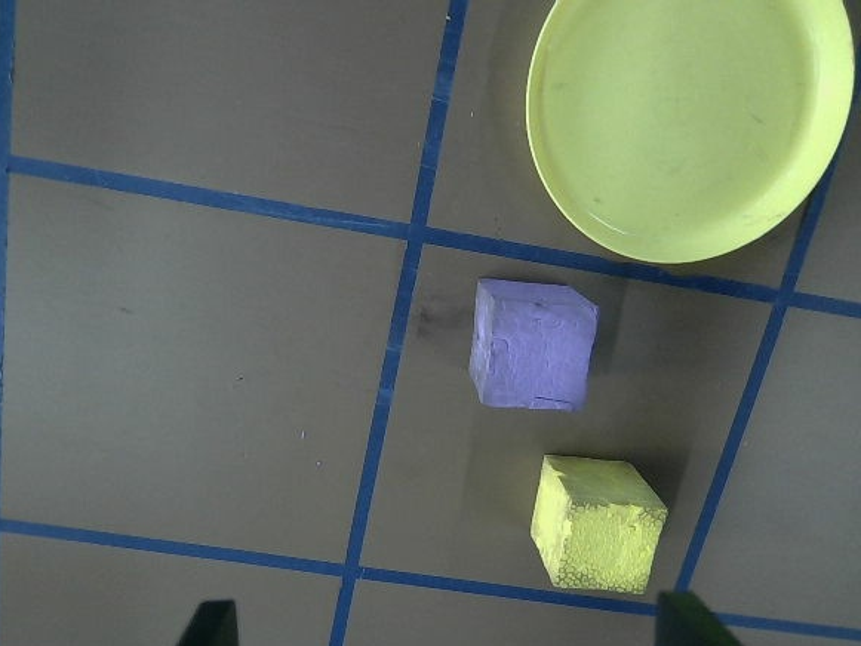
I'd like to know the width of the block @ (599, 517).
About 3.3 inches across.
Please report the distance between the lens and the block @ (599, 517).
About 15.9 inches from the camera.
